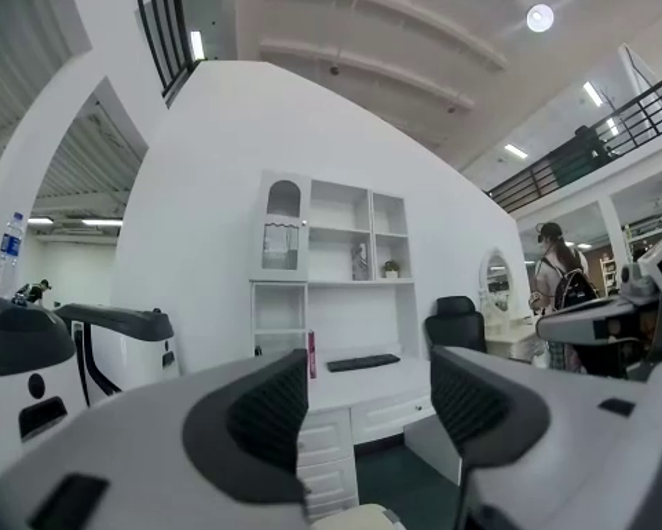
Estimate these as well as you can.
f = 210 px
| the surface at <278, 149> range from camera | 148.7 cm |
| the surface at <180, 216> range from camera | 126.4 cm |
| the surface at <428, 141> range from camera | 505.4 cm |
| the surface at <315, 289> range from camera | 136.3 cm |
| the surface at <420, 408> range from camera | 74.6 cm |
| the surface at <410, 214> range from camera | 163.6 cm |
